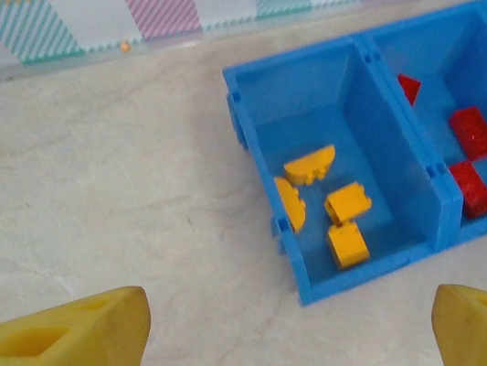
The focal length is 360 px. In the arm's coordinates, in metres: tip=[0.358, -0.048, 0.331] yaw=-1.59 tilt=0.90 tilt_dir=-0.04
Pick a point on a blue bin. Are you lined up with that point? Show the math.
Blue bin: at (303, 100)
Where the gripper would land if lowered straight down: (280, 331)
Gap right in the picture ~ 0.028 m
Gap up in the picture ~ 0.260 m
Picture right, in the arm's axes = (cos(yaw), sin(yaw)) = (cos(-1.59), sin(-1.59)) = (-0.019, -1.000)
Picture up, in the arm's axes = (-sin(yaw), cos(yaw)) = (1.000, -0.019)
Move = gap right * picture right + gap up * picture up = 0.028 * (-0.019, -1.000) + 0.260 * (1.000, -0.019) = (0.259, -0.033) m
Target = tip + move = (0.358, -0.048) + (0.259, -0.033) = (0.617, -0.081) m
Length of the move = sqrt(0.259**2 + (-0.033)**2) = 0.261 m
Lined up (within 0.02 m)? 0.261 >= 0.02, so no
